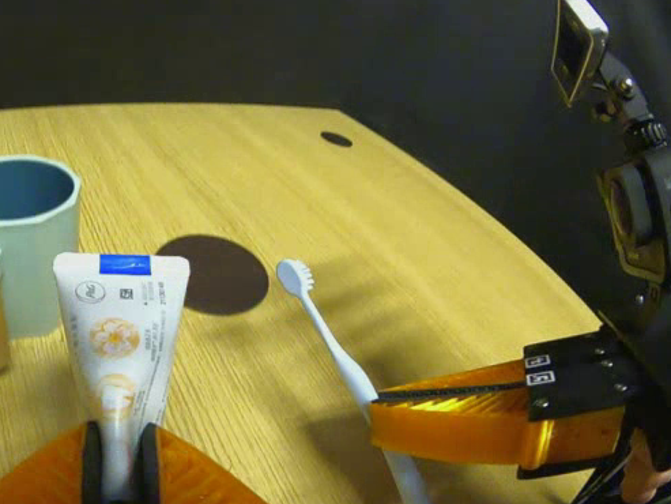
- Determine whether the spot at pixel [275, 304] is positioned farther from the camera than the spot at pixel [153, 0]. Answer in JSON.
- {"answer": false}
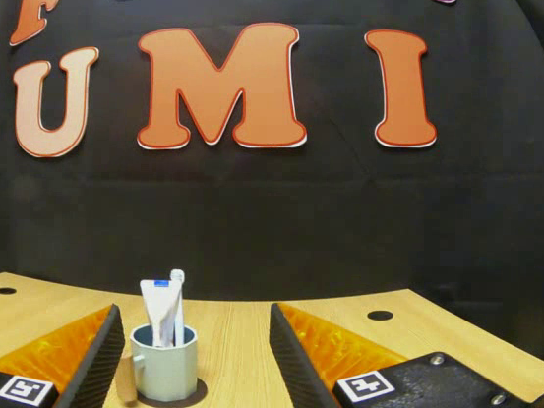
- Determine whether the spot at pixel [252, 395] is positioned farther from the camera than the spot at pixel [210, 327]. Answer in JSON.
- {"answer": false}
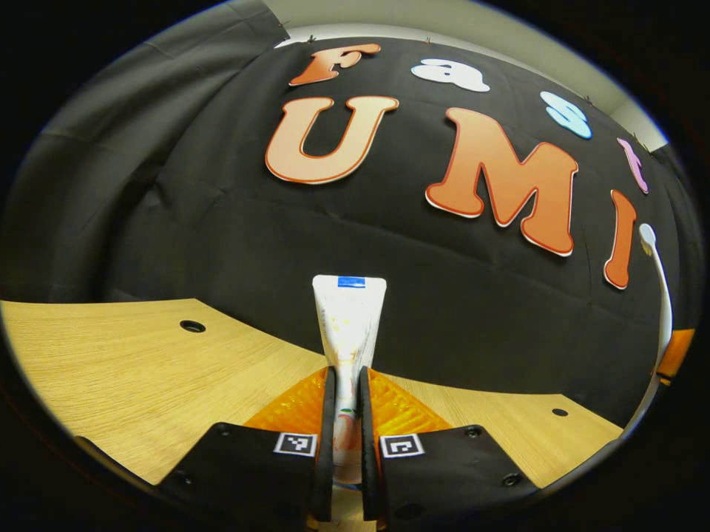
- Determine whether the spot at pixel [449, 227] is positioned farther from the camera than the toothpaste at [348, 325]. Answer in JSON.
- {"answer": true}
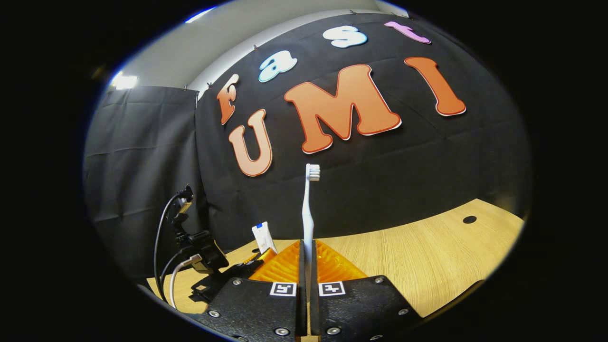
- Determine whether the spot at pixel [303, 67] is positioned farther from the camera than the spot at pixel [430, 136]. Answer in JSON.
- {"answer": true}
